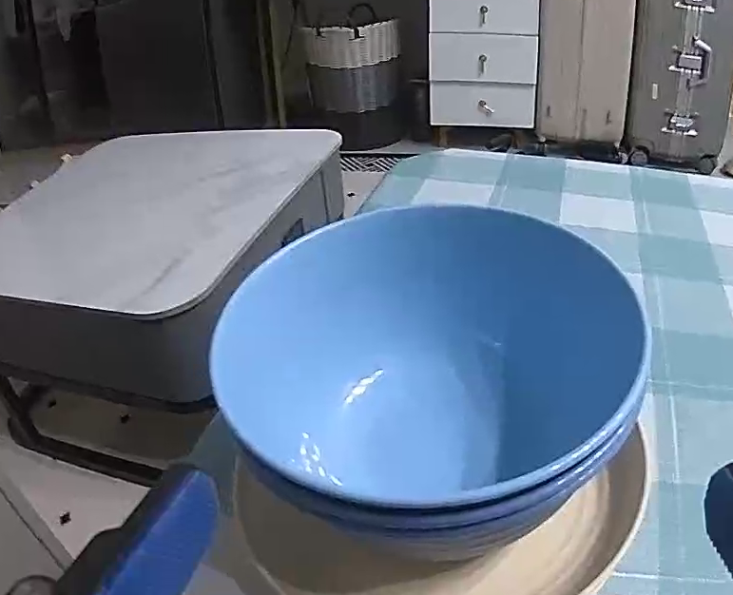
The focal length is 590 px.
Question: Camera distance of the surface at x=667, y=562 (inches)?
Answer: around 9.6 in

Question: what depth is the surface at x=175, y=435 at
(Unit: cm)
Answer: around 92.8 cm

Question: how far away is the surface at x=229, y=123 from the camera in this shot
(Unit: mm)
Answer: around 2051 mm

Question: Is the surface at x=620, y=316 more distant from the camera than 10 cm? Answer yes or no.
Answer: yes

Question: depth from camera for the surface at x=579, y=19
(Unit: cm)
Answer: around 154.4 cm

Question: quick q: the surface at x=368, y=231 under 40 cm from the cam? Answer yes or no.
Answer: yes

